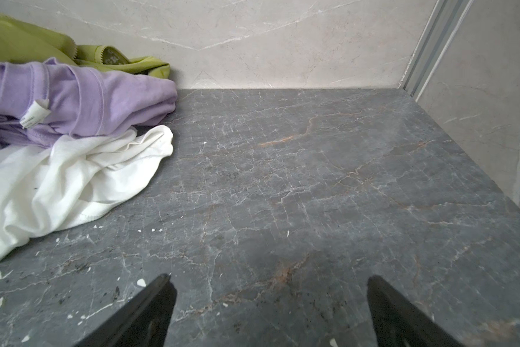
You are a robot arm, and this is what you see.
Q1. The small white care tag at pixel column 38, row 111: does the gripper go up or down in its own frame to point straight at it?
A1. up

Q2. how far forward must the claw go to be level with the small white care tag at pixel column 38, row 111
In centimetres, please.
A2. about 12.9 centimetres

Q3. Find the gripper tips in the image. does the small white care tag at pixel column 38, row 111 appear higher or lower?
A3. higher

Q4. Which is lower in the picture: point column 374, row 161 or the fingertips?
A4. the fingertips

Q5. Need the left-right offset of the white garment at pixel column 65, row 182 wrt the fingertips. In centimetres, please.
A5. left by 19.9 centimetres

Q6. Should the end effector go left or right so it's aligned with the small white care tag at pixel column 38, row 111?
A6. left

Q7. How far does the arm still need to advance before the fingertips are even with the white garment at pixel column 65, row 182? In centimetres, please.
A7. about 10.9 centimetres

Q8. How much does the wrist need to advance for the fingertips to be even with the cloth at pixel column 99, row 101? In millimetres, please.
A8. about 173 millimetres

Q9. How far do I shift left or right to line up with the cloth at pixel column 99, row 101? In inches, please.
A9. left by 7.5 inches

